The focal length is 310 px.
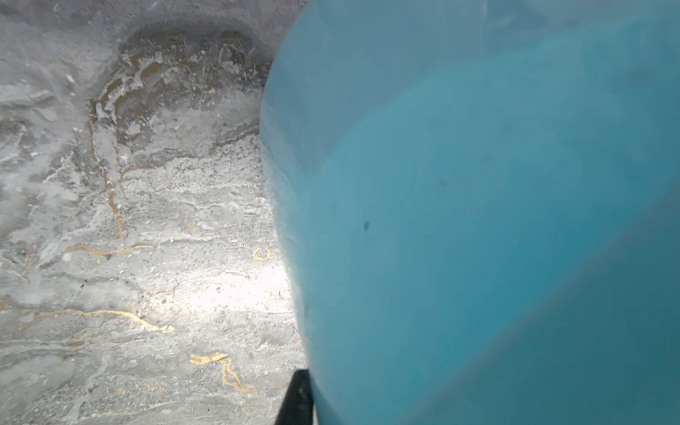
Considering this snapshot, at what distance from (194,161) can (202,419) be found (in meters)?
0.192

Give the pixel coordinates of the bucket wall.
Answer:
(464, 241)

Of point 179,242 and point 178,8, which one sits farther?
point 179,242

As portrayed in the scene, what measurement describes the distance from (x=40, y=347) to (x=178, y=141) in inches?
5.77

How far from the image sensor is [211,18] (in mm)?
193

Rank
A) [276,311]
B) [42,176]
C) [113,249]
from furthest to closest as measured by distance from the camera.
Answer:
[276,311]
[113,249]
[42,176]

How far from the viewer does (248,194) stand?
8.96 inches

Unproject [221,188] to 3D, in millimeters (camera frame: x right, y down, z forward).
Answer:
(-85, -16, 217)

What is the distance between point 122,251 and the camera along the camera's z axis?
7.62 inches

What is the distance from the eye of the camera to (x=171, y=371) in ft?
0.733

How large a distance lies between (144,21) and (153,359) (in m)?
0.209

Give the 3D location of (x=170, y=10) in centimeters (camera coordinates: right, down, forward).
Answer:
(-10.2, -11.3, 18.1)

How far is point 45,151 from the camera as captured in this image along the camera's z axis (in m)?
0.165

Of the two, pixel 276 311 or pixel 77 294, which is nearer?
pixel 77 294

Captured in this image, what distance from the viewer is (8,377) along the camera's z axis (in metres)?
0.178

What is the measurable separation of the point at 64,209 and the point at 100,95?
66 mm

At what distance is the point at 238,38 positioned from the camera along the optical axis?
0.202 meters

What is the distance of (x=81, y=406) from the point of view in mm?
199
